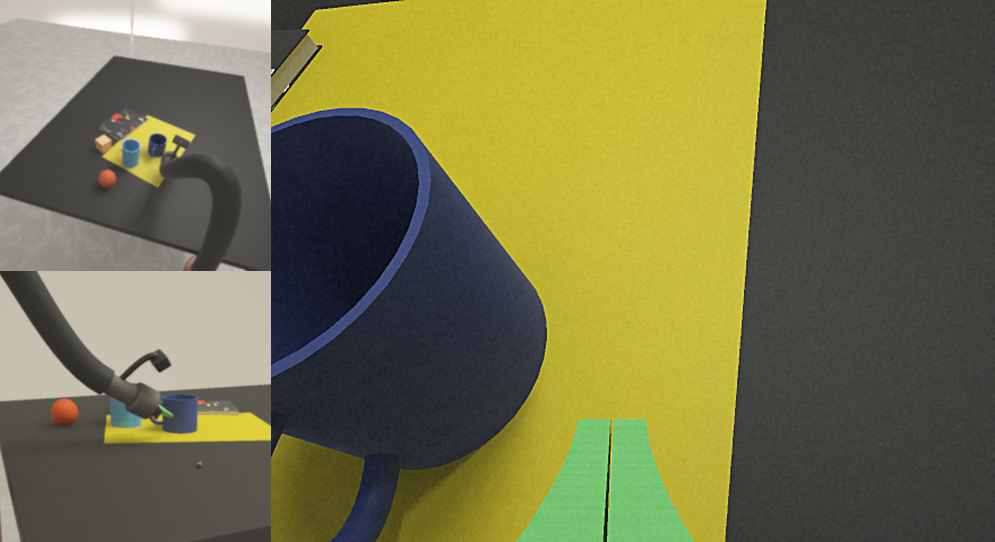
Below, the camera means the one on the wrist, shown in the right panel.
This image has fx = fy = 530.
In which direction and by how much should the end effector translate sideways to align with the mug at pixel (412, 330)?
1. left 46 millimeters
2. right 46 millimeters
1
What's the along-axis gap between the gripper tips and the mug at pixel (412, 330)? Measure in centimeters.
1.7 centimeters
